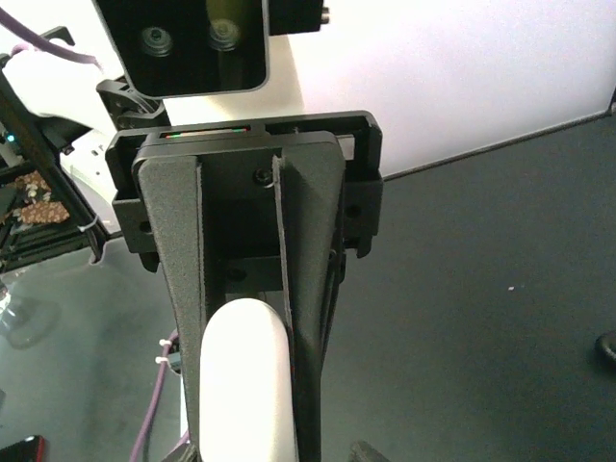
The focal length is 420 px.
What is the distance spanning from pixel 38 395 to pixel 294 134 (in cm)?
60.7

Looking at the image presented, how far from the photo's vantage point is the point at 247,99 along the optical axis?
15.0cm

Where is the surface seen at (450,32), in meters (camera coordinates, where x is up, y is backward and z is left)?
(0.316, -0.688, -0.225)

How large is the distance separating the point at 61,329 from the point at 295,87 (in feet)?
2.131

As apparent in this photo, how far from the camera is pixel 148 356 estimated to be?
0.561 meters

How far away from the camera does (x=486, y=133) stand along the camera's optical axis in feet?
2.733

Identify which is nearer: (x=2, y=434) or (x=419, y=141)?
(x=2, y=434)

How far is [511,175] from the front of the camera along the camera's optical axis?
0.706 meters

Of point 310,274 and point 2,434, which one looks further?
point 2,434

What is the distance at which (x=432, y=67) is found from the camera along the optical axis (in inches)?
28.32

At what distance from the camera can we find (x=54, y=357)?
23.14 inches

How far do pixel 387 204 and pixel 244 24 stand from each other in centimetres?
62.0

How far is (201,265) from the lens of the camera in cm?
12.0

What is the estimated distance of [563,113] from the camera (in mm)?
842

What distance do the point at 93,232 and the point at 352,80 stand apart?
53.6 cm

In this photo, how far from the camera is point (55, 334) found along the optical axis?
622mm

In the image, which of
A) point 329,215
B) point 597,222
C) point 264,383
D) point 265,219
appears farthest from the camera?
point 597,222

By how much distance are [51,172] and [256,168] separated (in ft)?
2.151

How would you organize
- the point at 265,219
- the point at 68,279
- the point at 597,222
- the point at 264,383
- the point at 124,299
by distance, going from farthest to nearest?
the point at 68,279 > the point at 124,299 > the point at 597,222 > the point at 265,219 > the point at 264,383

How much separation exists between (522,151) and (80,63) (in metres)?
0.690

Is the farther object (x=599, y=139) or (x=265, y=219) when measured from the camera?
(x=599, y=139)

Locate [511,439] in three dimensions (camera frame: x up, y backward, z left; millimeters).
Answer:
(-204, -426, -197)

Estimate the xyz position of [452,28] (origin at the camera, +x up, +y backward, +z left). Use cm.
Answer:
(32.0, -68.4, -22.7)
